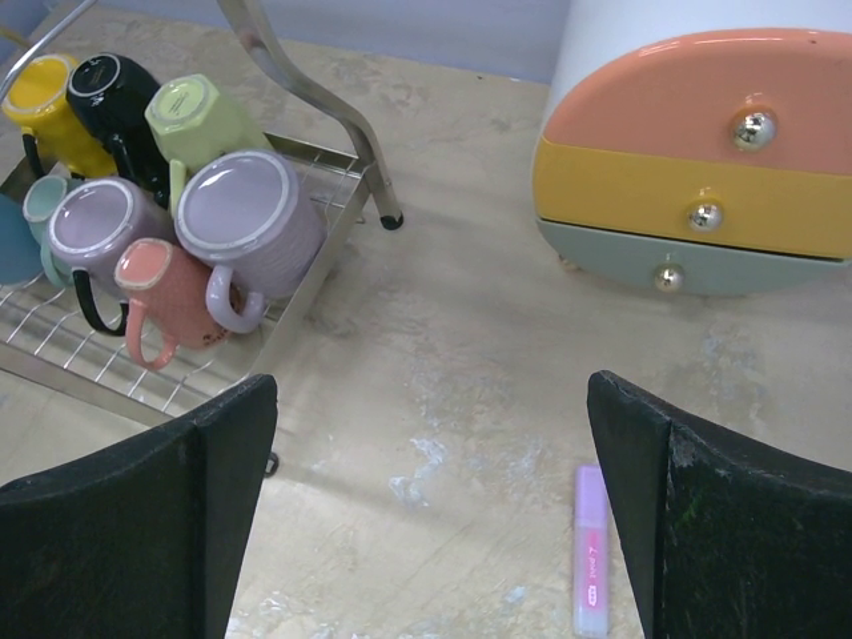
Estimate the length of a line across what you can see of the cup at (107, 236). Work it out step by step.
True span ≈ 9.8 cm
Opposite edges: (77, 295), (134, 185)
Span in pixels = √((134 − 77)² + (295 − 185)²) = 124 px
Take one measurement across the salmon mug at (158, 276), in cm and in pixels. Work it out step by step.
True span ≈ 9.0 cm
Opposite edges: (147, 238), (179, 345)
Span in pixels = √((179 − 147)² + (345 − 238)²) = 112 px
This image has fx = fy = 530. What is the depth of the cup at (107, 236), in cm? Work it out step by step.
Depth = focal length × true span / span in pixels = 530 × 9.8 / 124 = 41.9 cm
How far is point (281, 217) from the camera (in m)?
0.384
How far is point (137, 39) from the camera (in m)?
0.704
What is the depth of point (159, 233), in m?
0.423
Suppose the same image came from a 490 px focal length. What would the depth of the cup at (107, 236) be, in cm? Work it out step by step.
Depth = focal length × true span / span in pixels = 490 × 9.8 / 124 = 38.7 cm
